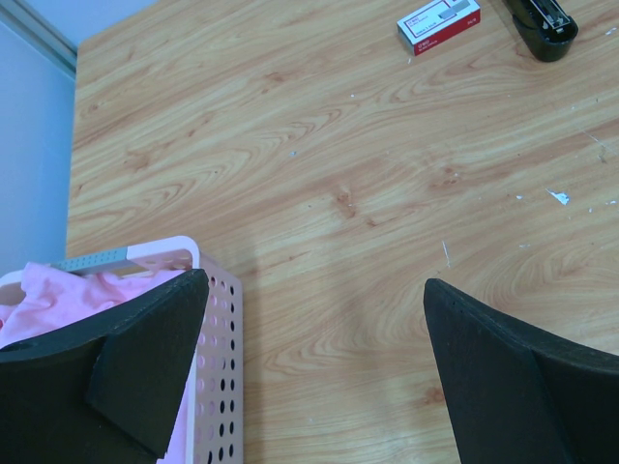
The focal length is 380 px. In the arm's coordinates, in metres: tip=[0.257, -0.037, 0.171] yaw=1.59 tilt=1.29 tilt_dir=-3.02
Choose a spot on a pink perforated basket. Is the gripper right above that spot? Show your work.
Pink perforated basket: pixel (214, 439)
Spot straight below the gripper: (383, 337)
Gap right in the image: about -0.106 m
Gap up in the image: about -0.071 m
Image right, in the arm's axes = (cos(yaw), sin(yaw)) = (cos(1.59), sin(1.59)) = (-0.019, 1.000)
Image up, in the arm's axes = (-sin(yaw), cos(yaw)) = (-1.000, -0.019)
Move = gap right * image right + gap up * image up = -0.106 * (-0.019, 1.000) + (-0.071) * (-1.000, -0.019) = (0.073, -0.105) m
New position = tip + move = (0.257, -0.037) + (0.073, -0.105) = (0.330, -0.142) m
Distance to move = sqrt(0.073^2 + (-0.105)^2) = 0.128 m
Lined up (within 0.02 m)? 0.128 >= 0.02, so no
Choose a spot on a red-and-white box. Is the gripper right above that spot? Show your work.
Red-and-white box: pixel (428, 26)
Spot straight below the gripper: (383, 337)
Gap right in the image: about 0.061 m
Gap up in the image: about 0.285 m
Image right, in the arm's axes = (cos(yaw), sin(yaw)) = (cos(1.59), sin(1.59)) = (-0.019, 1.000)
Image up, in the arm's axes = (-sin(yaw), cos(yaw)) = (-1.000, -0.019)
Move = gap right * image right + gap up * image up = 0.061 * (-0.019, 1.000) + 0.285 * (-1.000, -0.019) = (-0.286, 0.056) m
New position = tip + move = (0.257, -0.037) + (-0.286, 0.056) = (-0.029, 0.019) m
Distance to move = sqrt((-0.286)^2 + 0.056^2) = 0.291 m
Lined up (within 0.02 m)? 0.291 >= 0.02, so no
